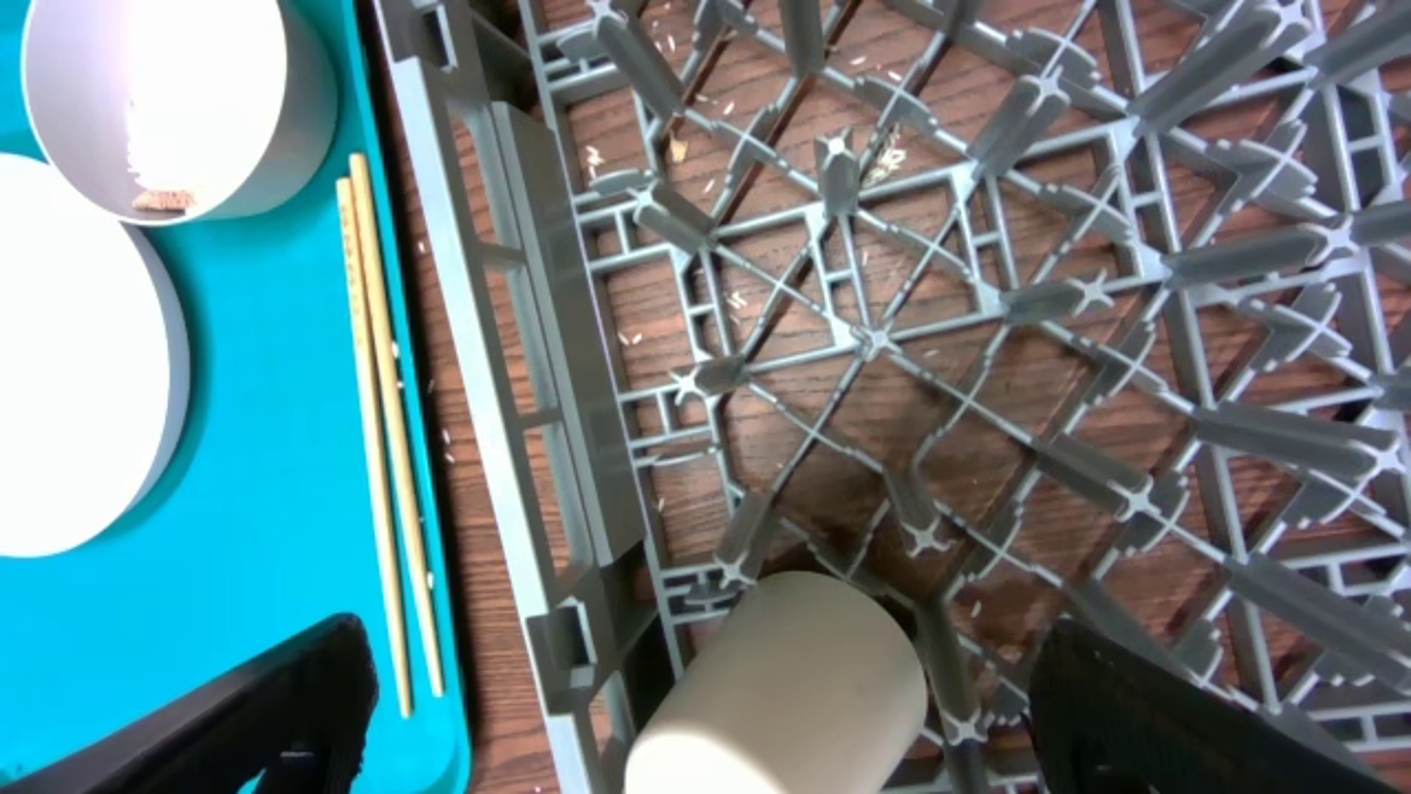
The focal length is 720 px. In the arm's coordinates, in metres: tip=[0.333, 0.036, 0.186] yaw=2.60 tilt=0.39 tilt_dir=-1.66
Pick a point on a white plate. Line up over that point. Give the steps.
White plate: at (95, 360)
Where the gripper would land: (785, 449)
Offset right in the picture ≈ -0.332 m
Offset up in the picture ≈ 0.030 m
Picture right, in the arm's axes = (cos(yaw), sin(yaw)) = (cos(2.60), sin(2.60)) = (-0.857, 0.516)
Picture up, in the arm's axes = (-sin(yaw), cos(yaw)) = (-0.516, -0.857)
Move = offset right · picture right + offset up · picture up = -0.332 · (-0.857, 0.516) + 0.030 · (-0.516, -0.857) = (0.269, -0.197) m
New position = tip + move = (0.333, 0.036) + (0.269, -0.197) = (0.602, -0.161) m
Length of the move = √(0.269² + (-0.197)²) = 0.333 m
Already lined up (within 0.02 m)? 0.333 ≥ 0.02, so no
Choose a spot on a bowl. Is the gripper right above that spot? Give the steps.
Bowl: at (179, 87)
Where the gripper would land: (785, 449)
Offset right in the picture ≈ -0.264 m
Offset up in the picture ≈ 0.150 m
Picture right, in the arm's axes = (cos(yaw), sin(yaw)) = (cos(2.60), sin(2.60)) = (-0.857, 0.516)
Picture up, in the arm's axes = (-sin(yaw), cos(yaw)) = (-0.516, -0.857)
Move = offset right · picture right + offset up · picture up = -0.264 · (-0.857, 0.516) + 0.150 · (-0.516, -0.857) = (0.149, -0.265) m
New position = tip + move = (0.333, 0.036) + (0.149, -0.265) = (0.482, -0.229) m
Length of the move = √(0.149² + (-0.265)²) = 0.304 m
Lined up (within 0.02 m)? 0.304 ≥ 0.02, so no
